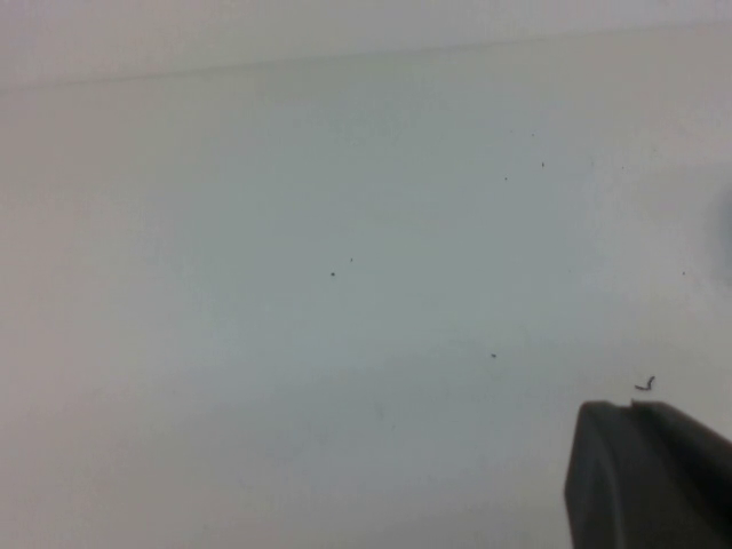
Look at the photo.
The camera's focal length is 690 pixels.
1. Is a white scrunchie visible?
No.
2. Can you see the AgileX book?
No.
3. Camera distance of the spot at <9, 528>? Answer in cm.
26.7 cm.
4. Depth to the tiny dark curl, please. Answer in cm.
30.0 cm.
